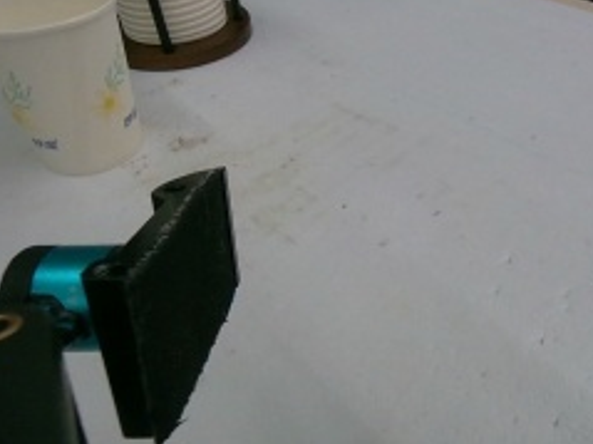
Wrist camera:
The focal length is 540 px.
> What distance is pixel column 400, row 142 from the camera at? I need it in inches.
About 11.7 inches
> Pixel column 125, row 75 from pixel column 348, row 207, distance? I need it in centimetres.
About 13.3 centimetres
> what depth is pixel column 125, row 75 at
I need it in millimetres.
About 291 millimetres
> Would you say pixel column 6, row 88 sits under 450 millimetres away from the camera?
Yes
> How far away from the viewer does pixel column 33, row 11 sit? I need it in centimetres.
About 29.7 centimetres
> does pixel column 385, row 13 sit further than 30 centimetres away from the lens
Yes
